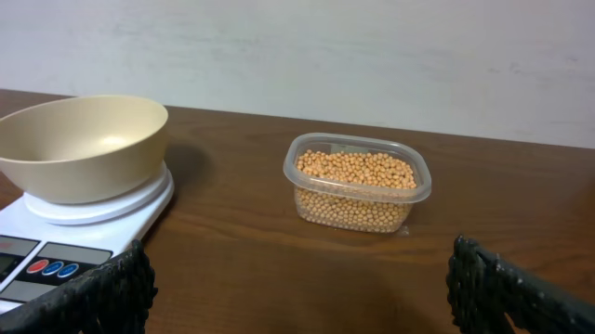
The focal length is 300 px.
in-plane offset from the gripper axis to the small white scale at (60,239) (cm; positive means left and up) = (+23, -12)
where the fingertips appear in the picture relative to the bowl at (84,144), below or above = below
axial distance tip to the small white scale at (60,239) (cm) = 16
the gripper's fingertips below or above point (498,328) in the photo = above
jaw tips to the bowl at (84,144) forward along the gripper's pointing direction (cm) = 29
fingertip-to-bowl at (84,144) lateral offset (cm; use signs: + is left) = +27
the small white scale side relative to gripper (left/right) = left
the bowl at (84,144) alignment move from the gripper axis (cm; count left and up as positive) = (+27, -6)
